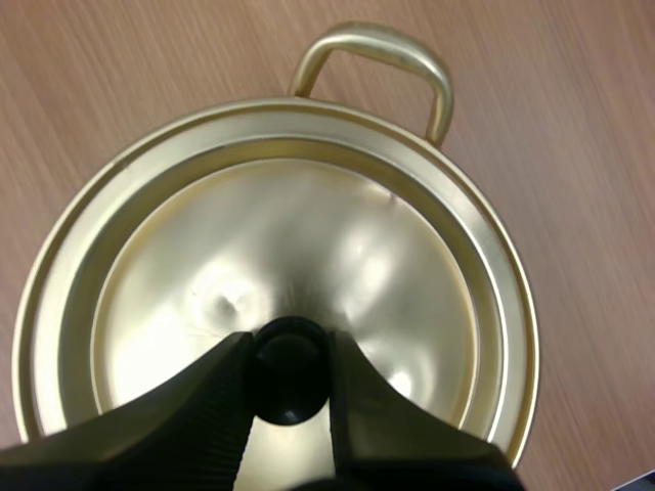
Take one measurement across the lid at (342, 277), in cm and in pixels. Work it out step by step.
True span ≈ 17.2 cm
Endpoints: (36, 261), (528, 287)
Span in the image = √((528 - 36)² + (287 - 261)²) = 493 px
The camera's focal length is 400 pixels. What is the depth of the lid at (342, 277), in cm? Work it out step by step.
Depth = focal length · true span / span in the image = 400 · 17.2 / 493 = 14.0 cm
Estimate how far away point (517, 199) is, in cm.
21.1
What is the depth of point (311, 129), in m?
0.142
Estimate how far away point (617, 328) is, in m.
0.214
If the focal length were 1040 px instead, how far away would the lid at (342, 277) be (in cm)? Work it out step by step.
Depth = focal length · true span / span in the image = 1040 · 17.2 / 493 = 36.3 cm
